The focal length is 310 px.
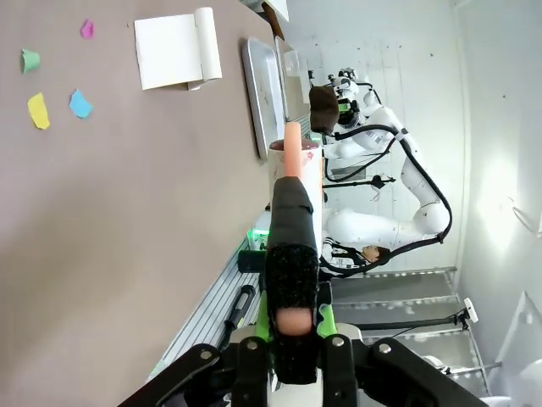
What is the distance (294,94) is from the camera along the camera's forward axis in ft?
7.717

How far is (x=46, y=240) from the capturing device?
22.2 cm

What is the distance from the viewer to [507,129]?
233.3 centimetres

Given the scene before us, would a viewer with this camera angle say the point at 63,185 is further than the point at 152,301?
No

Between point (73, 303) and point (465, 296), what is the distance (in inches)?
177.65

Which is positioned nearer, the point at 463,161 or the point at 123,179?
the point at 123,179

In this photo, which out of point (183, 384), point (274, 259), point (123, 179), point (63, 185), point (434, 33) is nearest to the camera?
point (183, 384)

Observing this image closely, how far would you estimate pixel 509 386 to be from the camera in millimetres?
1968

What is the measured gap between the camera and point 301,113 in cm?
257.2

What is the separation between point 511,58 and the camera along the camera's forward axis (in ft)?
6.516

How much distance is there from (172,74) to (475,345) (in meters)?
3.896

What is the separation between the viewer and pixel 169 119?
0.430 meters

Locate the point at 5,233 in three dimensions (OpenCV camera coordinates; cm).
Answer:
(-21.3, 2.0, 18.0)

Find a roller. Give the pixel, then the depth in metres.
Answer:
(292, 170), 0.163 metres

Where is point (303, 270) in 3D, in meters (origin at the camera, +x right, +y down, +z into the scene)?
(0.011, 0.021, 0.101)

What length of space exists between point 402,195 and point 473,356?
229.6 centimetres

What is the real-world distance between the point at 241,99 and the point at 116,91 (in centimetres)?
44.5

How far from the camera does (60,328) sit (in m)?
0.222
